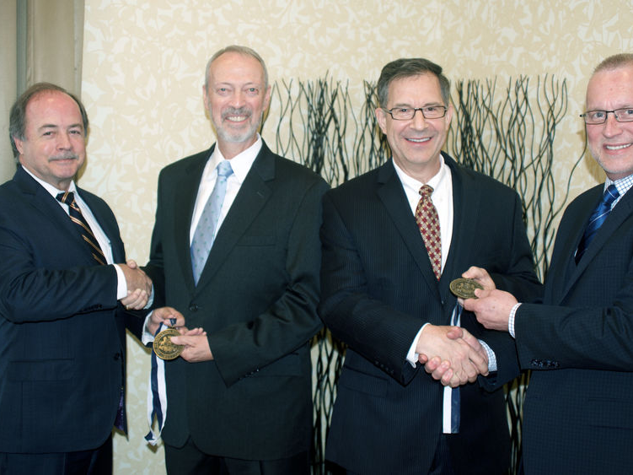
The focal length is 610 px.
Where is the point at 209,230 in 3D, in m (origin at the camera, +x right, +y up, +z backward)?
(-0.42, 0.03, -2.40)

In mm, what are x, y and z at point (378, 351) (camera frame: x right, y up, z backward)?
(214, -389, -2078)

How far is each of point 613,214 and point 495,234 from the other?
0.49 m

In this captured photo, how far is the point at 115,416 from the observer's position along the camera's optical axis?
2.44 m

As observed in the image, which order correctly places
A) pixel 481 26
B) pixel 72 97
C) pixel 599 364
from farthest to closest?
1. pixel 481 26
2. pixel 72 97
3. pixel 599 364

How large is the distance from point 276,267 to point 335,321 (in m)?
0.33

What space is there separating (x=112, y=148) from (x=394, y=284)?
6.11 feet

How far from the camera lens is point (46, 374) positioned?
2.27m

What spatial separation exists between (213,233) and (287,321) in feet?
1.49

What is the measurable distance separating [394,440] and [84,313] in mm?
1218

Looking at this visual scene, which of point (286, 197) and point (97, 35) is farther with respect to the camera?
point (97, 35)

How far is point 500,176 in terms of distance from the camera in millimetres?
3540

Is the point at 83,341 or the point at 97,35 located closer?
the point at 83,341

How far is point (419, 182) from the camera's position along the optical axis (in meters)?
2.37

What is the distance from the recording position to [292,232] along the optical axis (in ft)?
7.73

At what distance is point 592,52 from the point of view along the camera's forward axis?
3.03m

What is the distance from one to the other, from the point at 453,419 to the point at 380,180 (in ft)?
2.97

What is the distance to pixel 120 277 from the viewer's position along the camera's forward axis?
91.7 inches

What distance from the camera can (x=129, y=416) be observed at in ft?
11.1

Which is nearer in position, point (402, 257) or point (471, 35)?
point (402, 257)

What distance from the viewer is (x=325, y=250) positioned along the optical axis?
2.33 m

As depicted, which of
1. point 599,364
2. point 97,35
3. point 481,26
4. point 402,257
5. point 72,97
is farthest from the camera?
point 481,26

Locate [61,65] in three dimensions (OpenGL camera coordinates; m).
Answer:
(-1.24, 0.84, -3.04)
